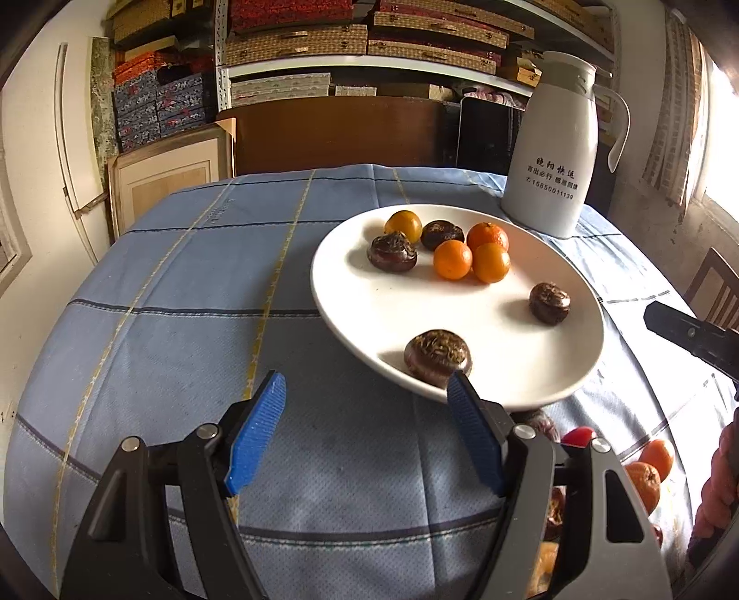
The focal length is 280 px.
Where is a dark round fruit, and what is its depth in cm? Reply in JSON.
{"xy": [391, 253], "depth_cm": 24.3}
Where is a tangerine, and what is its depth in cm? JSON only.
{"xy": [452, 257], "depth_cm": 23.3}
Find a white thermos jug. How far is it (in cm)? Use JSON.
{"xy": [550, 173], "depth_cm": 31.1}
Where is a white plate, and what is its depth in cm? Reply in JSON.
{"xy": [527, 363], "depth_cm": 18.4}
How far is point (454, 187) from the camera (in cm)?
46.9
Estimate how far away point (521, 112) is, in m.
0.81
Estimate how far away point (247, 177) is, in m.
0.48
